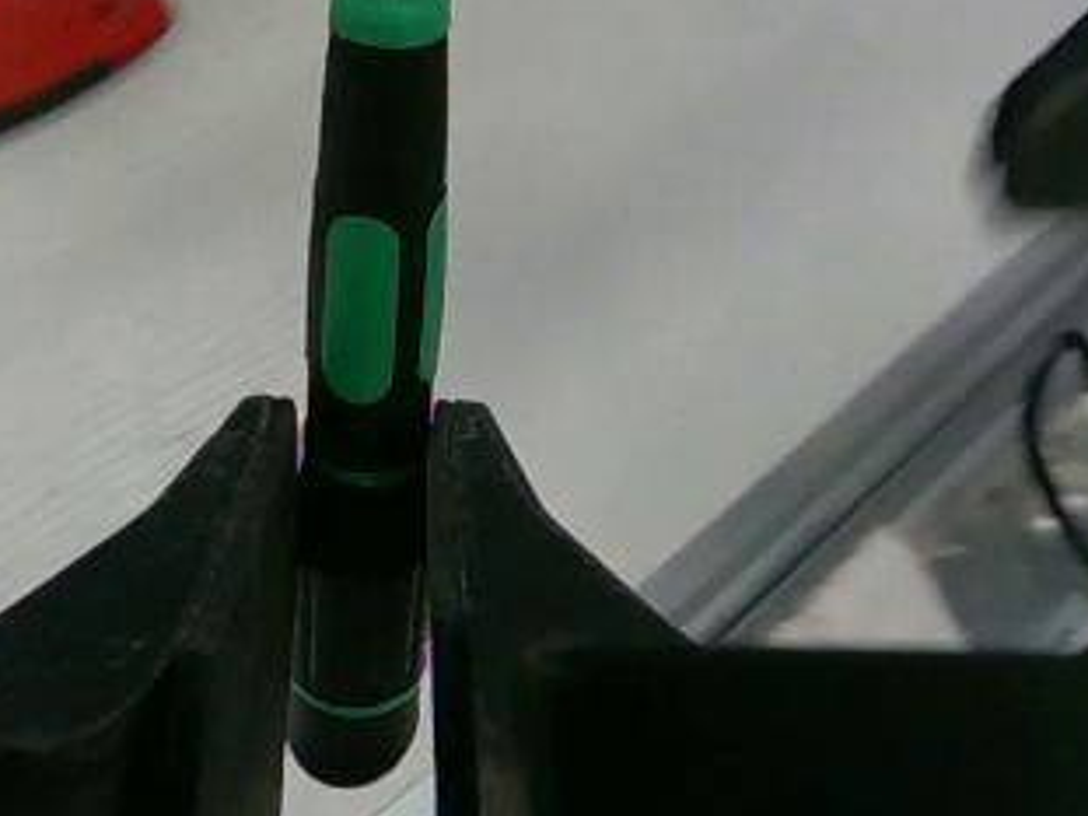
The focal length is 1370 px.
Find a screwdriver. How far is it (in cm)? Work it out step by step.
Location: (379, 183)
Edge pixels: (325, 102), (447, 108)
Span in the image = √((447 - 325)² + (108 - 102)²) = 122 px
Real span ≈ 1.1 cm
Distance from the camera = focal length · real span / span in the image = 1370 · 1.1 / 122 = 12.4 cm
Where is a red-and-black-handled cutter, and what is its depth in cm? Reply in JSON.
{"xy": [43, 19], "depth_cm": 32.4}
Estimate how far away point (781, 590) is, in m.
0.435
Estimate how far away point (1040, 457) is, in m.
0.468
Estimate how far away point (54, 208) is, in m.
0.341
